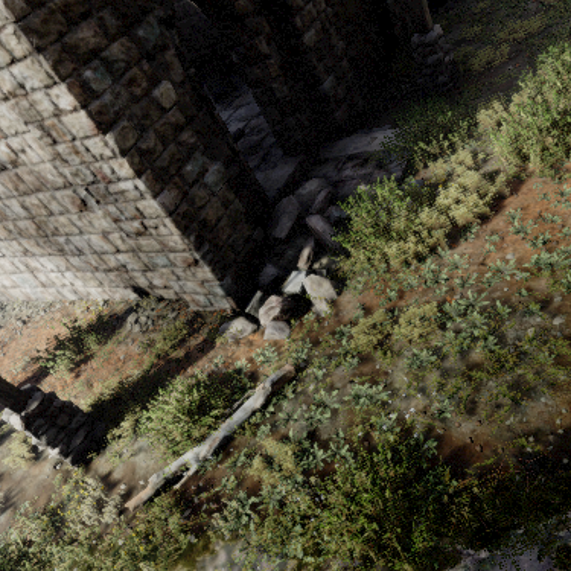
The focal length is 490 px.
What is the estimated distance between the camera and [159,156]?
7.14 m

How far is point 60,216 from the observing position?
9.34 meters

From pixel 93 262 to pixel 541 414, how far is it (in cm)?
862

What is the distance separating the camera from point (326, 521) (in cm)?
497

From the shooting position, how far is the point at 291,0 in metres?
9.47

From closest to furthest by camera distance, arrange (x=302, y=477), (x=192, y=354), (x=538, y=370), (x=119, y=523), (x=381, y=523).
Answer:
1. (x=381, y=523)
2. (x=538, y=370)
3. (x=302, y=477)
4. (x=119, y=523)
5. (x=192, y=354)

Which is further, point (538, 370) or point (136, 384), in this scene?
point (136, 384)

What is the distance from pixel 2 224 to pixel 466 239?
9.04 metres

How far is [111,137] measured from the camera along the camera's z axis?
6560 millimetres

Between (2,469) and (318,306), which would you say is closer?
(318,306)

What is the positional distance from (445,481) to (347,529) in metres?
1.06

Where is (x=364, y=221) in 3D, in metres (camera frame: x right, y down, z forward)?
(1.27, -0.98, 7.55)

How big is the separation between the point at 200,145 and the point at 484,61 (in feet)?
23.0

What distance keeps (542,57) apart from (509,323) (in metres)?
5.67

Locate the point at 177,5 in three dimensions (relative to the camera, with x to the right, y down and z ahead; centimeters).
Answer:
(-316, -854, 1602)

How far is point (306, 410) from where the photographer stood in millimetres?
6198

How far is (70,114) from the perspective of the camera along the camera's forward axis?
6498 millimetres

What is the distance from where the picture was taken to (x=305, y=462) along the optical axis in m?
5.59

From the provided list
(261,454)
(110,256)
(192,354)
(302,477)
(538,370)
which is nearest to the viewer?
(538,370)

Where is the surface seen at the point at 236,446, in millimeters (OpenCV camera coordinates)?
(-597, 2118, 6406)

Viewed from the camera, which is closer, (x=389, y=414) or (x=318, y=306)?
(x=389, y=414)

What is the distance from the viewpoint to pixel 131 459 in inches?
287

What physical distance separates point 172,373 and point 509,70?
9010 mm
